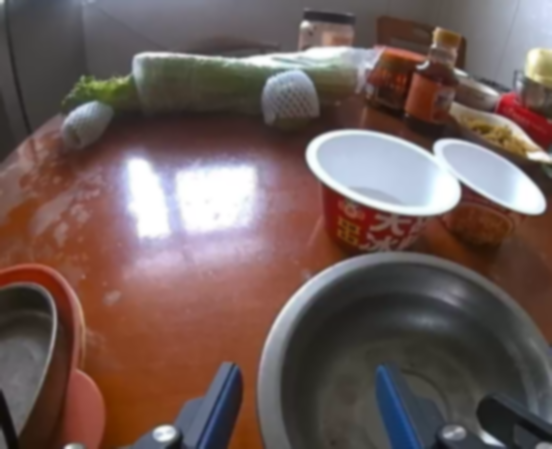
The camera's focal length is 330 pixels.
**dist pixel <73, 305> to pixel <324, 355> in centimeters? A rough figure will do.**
13

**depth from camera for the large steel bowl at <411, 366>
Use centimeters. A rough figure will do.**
15

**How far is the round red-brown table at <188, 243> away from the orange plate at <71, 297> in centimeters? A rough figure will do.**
9

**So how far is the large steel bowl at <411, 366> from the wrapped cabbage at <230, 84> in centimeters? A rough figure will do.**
35

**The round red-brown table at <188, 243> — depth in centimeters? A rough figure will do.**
22

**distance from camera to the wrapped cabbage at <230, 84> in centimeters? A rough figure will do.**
36

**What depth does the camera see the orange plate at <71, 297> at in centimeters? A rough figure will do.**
14

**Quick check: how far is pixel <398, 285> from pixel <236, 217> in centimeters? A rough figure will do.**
13

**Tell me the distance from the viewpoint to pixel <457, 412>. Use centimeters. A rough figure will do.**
13

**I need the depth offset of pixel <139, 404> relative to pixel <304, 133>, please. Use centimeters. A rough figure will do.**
-23

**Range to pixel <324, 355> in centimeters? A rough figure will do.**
14

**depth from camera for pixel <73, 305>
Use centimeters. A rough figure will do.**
14

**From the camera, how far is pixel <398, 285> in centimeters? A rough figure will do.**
16

